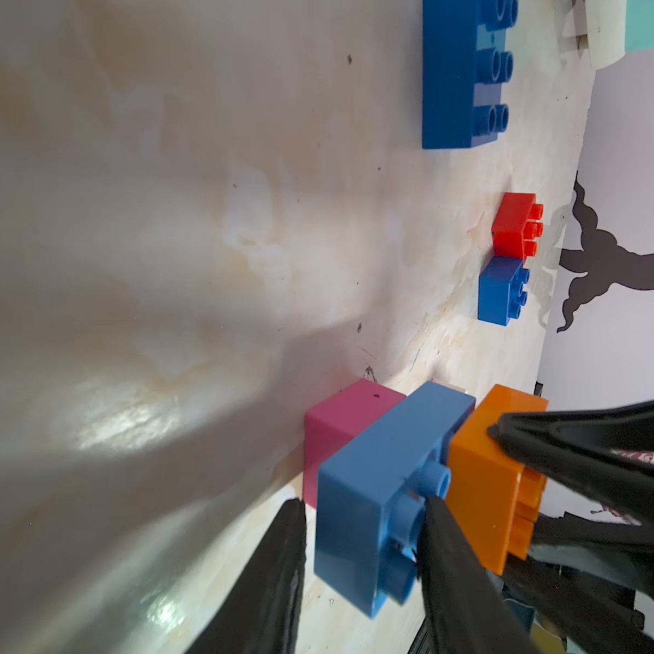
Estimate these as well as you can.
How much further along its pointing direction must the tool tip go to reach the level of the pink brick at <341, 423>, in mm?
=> 20
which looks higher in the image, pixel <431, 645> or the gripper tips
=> the gripper tips
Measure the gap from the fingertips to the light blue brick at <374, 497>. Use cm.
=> 2.0
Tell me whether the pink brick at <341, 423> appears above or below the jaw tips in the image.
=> above
